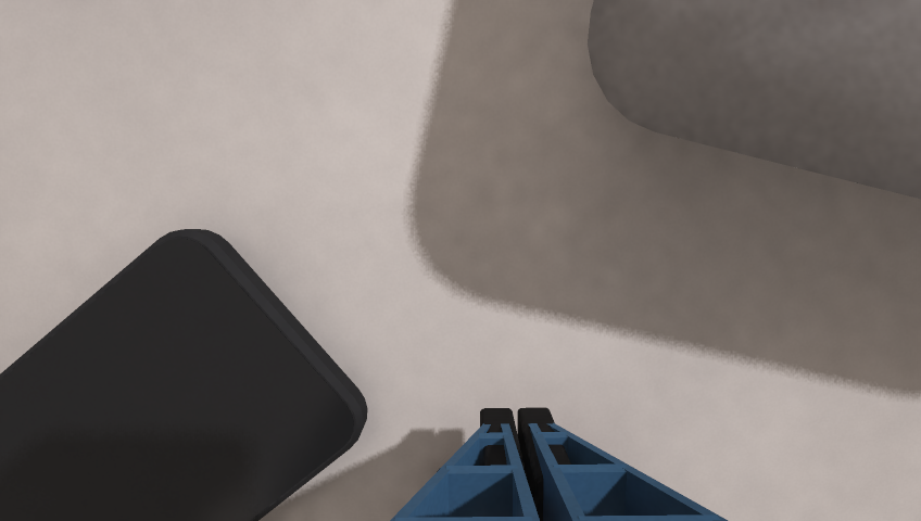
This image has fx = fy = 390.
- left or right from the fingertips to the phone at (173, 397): left
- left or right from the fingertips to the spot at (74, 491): left
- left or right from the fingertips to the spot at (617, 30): right
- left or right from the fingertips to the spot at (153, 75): left
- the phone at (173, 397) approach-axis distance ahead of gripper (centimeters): 1.2
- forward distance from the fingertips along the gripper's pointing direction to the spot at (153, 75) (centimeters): 2.4
